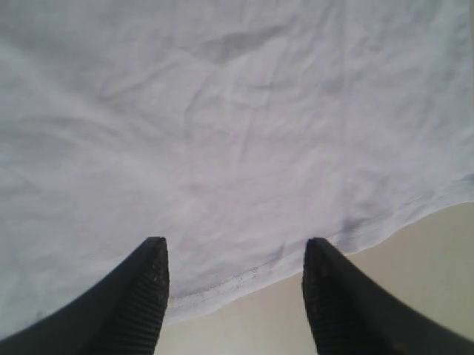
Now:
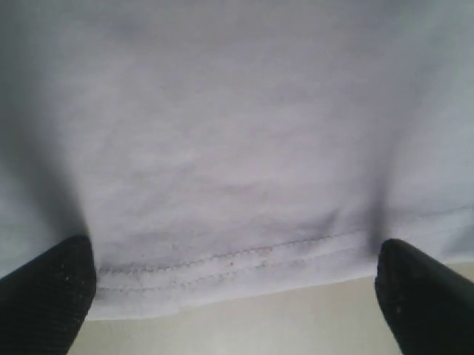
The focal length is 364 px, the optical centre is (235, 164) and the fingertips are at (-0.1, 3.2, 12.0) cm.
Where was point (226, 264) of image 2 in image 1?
[239, 279]
